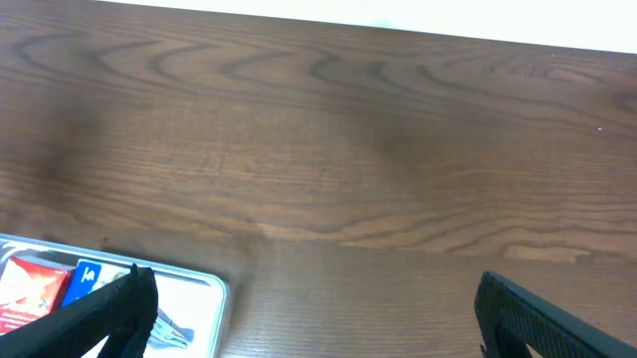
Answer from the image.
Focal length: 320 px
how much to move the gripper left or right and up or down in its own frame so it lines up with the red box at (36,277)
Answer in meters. left: 0.308, down: 0.175
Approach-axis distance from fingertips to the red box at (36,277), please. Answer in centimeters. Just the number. 19.9
